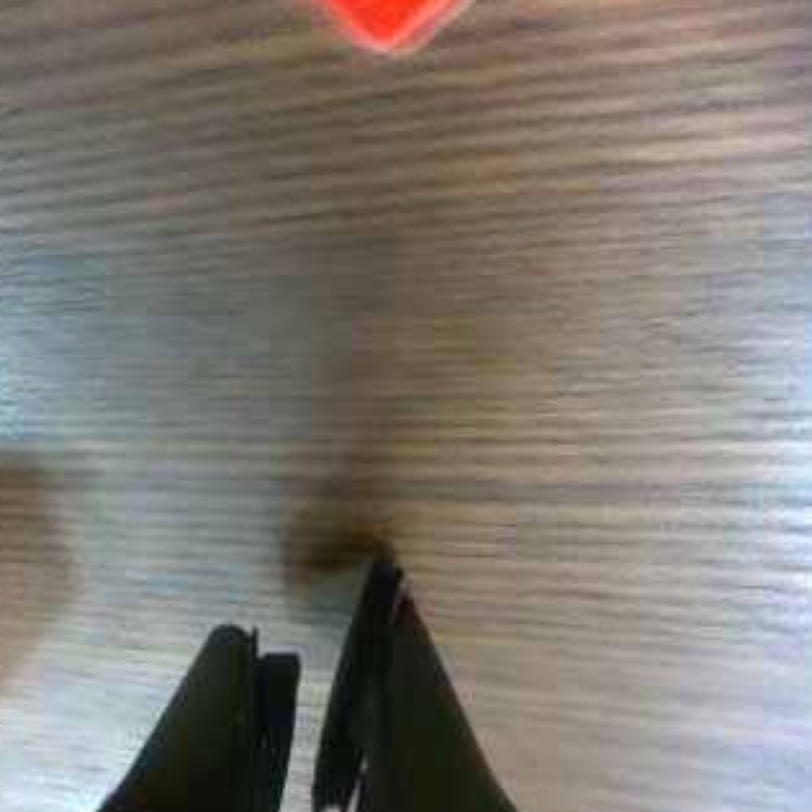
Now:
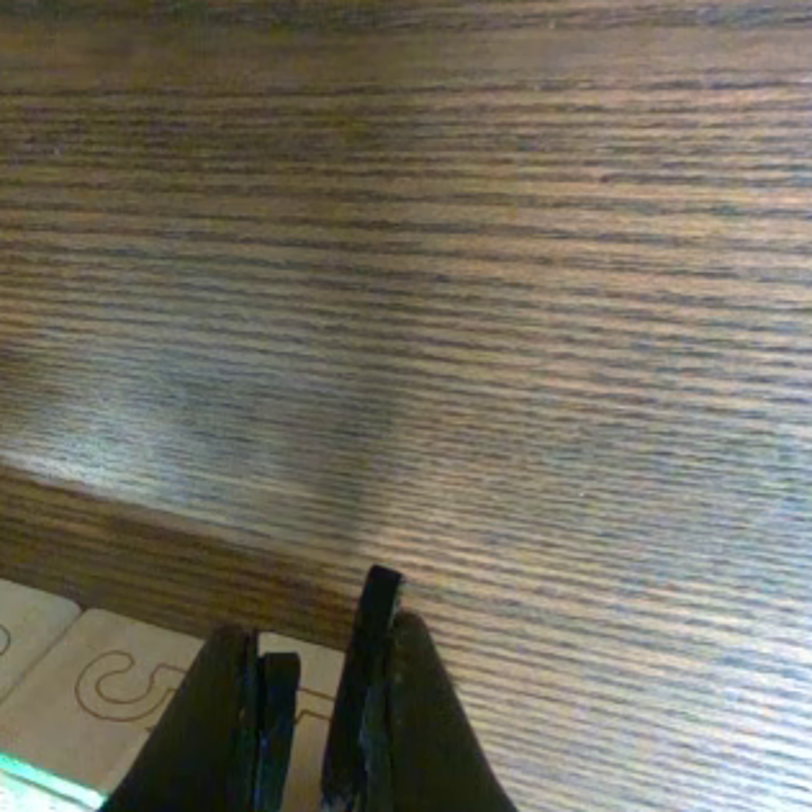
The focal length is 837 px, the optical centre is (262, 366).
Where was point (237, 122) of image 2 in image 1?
out of view
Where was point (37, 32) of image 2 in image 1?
out of view
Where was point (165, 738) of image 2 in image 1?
on the gripper
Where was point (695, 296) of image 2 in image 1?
out of view
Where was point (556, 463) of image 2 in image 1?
out of view
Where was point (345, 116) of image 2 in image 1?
out of view
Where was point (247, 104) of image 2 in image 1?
out of view
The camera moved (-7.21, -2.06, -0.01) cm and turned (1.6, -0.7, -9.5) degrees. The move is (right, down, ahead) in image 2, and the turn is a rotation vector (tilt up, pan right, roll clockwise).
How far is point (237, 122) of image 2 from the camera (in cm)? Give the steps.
Same point in image 1: out of view, so can't triangulate
Depth by eye ≈ 9.7 cm
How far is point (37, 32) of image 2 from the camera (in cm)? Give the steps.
Same point in image 1: out of view, so can't triangulate
Depth by eye ≈ 10.2 cm
